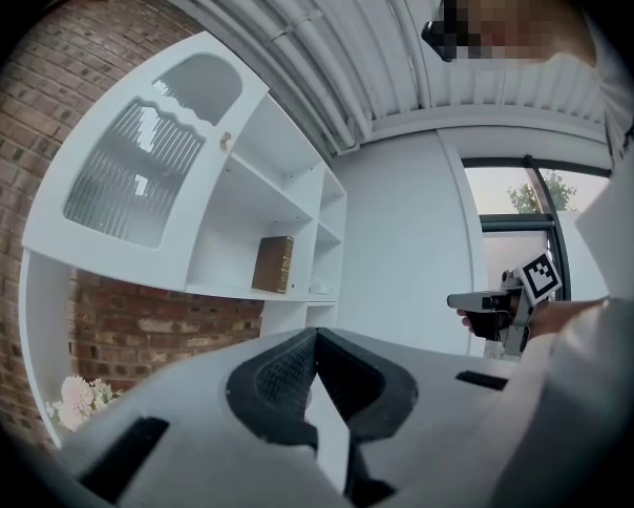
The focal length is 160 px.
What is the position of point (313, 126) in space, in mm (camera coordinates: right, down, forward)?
(-29, -1158, 1201)

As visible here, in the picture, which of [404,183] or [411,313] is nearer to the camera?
[411,313]

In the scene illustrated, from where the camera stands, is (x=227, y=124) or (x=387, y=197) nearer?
(x=227, y=124)

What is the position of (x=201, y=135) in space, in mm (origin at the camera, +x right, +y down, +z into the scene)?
(-236, -241, 232)

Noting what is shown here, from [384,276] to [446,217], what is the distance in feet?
1.944

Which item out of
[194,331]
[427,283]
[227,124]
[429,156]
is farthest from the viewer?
[429,156]

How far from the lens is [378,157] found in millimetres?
1274

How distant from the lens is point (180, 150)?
20.8cm

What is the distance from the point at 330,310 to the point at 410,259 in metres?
0.624

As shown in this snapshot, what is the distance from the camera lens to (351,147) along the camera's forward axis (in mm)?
1221

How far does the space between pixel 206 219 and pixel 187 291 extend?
320 mm

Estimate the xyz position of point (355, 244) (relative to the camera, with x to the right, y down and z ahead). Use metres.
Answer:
(0.290, -0.075, 1.179)

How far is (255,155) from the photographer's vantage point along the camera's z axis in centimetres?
62.7

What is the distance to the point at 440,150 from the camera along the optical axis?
988 millimetres

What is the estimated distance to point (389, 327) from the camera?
90.6 centimetres

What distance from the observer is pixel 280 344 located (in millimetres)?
79

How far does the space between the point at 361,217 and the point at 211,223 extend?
103.7cm

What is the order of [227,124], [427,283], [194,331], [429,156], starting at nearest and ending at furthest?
1. [227,124]
2. [194,331]
3. [427,283]
4. [429,156]

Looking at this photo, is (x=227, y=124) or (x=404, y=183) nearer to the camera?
(x=227, y=124)

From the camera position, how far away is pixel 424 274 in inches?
34.89

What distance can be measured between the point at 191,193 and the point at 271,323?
0.561 m

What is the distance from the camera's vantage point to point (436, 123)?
3.100ft

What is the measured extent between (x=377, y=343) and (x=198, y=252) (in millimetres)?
566
